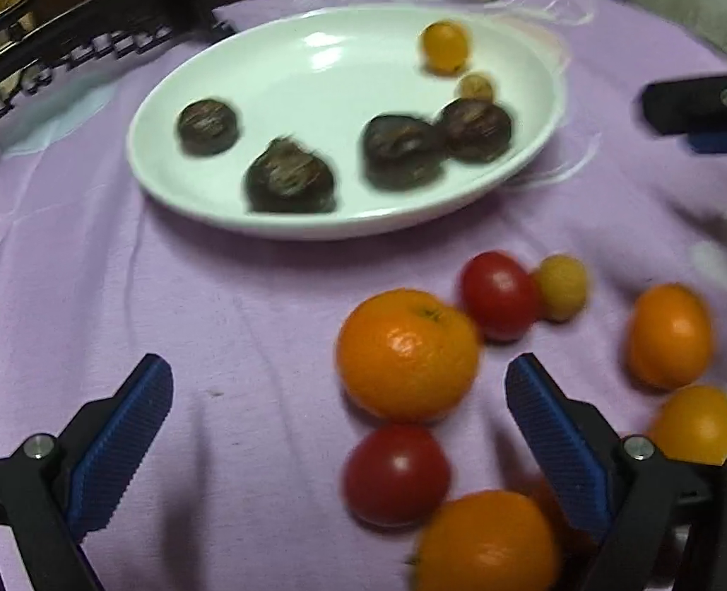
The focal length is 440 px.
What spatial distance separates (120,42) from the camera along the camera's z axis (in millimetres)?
338

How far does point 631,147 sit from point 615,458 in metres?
0.213

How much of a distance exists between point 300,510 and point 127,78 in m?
0.428

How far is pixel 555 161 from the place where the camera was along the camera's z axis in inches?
8.38

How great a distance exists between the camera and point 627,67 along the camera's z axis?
10.39 inches

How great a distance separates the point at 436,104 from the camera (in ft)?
0.805

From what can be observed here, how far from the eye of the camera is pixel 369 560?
0.116 m

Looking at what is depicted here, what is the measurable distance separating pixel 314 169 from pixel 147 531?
156 mm

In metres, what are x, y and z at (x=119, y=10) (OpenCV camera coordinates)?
(-0.241, -0.275, 0.309)

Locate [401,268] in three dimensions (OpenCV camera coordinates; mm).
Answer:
(16, -11, 182)

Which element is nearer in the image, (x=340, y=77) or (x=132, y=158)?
(x=132, y=158)

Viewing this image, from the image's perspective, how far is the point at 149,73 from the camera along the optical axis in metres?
0.354

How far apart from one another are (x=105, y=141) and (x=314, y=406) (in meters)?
0.277

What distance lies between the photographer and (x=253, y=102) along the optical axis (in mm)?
269

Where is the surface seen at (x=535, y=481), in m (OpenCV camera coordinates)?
(0.056, 0.062, 0.125)

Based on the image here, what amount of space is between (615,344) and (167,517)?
17.4 centimetres

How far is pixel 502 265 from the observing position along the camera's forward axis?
5.78 inches

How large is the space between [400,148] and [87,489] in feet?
0.566

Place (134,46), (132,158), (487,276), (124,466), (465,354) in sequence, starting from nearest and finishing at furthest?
(124,466)
(465,354)
(487,276)
(132,158)
(134,46)

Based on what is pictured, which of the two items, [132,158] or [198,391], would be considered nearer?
[198,391]

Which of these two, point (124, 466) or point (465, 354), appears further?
point (465, 354)

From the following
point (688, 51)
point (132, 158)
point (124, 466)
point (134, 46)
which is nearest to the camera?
point (124, 466)

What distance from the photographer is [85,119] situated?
31.8 cm
